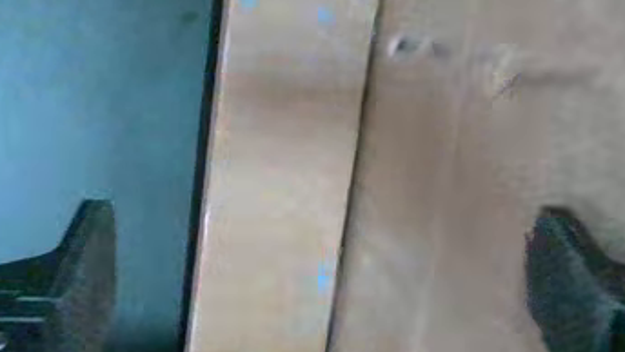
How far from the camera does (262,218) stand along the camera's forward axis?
0.273m

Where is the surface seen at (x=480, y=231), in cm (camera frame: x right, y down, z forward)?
(4.1, 1.4, 19.7)

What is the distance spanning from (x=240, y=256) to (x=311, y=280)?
1.07 inches

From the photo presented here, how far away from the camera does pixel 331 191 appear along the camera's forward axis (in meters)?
0.274

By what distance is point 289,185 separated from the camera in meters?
0.272

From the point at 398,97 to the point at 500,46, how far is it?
0.057 metres

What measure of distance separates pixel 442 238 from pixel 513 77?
0.050 metres

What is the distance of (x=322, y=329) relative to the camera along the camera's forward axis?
28.9 cm

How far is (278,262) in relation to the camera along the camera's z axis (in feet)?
0.917

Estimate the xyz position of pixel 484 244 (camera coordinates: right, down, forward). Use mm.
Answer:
(41, 17, 194)

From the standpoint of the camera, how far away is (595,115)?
158 millimetres

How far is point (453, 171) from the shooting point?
210 millimetres

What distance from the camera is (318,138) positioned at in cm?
26.9

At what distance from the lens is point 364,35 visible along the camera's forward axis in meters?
0.262

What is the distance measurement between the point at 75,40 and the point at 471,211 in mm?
168

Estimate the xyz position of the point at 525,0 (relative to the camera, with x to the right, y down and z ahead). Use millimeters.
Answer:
(48, -40, 183)

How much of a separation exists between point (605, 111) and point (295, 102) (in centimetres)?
12.5
